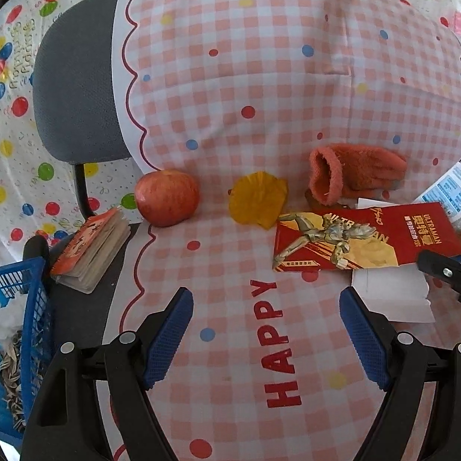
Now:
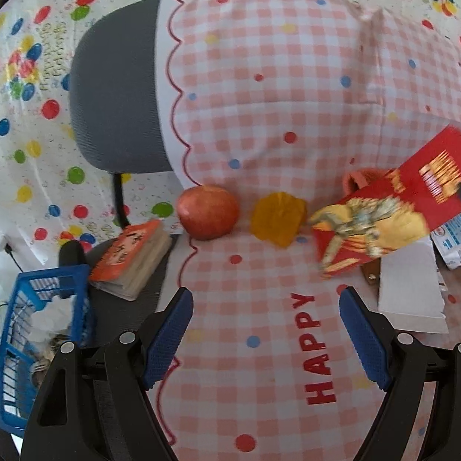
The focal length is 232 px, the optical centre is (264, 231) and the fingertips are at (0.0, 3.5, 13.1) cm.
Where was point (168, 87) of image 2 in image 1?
[124, 71]
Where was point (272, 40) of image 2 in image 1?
[228, 14]
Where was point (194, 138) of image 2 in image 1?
[150, 121]
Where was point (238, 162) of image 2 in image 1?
[196, 142]
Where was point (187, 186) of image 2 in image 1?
[146, 171]
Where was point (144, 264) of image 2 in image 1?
[101, 254]
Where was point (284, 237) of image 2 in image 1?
[246, 221]
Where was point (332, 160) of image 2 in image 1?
[295, 134]
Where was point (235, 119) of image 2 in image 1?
[190, 97]
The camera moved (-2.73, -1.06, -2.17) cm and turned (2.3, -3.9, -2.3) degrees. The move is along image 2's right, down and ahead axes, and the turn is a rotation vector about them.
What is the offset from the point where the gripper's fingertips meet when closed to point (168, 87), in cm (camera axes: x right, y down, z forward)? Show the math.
Match in image 1: (124, 71)
Lens distortion: too large to triangulate
Depth by eye ≈ 21.9 cm
Right of the camera ≈ -11.4 cm
Down from the camera ≈ -17.2 cm
Offset = (right, down, depth) − fingertips = (-11.4, -17.2, 21.9) − (0.0, 3.5, 13.1) = (-11.4, -20.7, 8.8) cm
Would closing now pinch that exact spot? no
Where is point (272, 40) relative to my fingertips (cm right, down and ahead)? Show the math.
Match in image 1: (228, 14)
Lens distortion: too large to triangulate
Depth by eye ≈ 19.8 cm
Right of the camera ≈ 0.9 cm
Down from the camera ≈ -22.0 cm
Offset = (right, down, depth) − fingertips = (0.9, -22.0, 19.8) − (0.0, 3.5, 13.1) = (0.9, -25.5, 6.7) cm
Would closing now pinch that exact spot? no
